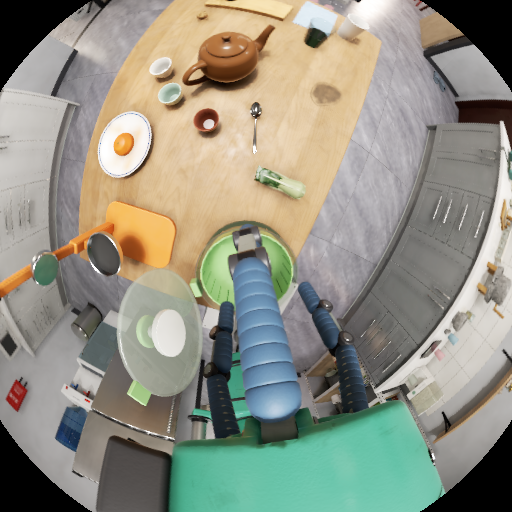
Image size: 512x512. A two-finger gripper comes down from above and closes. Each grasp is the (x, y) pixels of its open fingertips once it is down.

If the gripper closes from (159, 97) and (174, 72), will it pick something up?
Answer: No

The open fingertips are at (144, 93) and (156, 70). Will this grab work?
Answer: No

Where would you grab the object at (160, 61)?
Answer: [[151, 79], [176, 62]]

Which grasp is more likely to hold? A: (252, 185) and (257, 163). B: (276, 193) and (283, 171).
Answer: B

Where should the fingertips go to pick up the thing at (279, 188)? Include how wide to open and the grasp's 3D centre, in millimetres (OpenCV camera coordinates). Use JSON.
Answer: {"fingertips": [[275, 193], [283, 171]], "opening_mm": 59, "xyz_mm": [58, -182, 426]}

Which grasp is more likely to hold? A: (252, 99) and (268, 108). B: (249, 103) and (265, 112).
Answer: B

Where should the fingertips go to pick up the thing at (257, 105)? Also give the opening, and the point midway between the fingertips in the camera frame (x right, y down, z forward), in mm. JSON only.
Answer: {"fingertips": [[245, 107], [266, 114]], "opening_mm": 54, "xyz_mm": [0, -355, 352]}

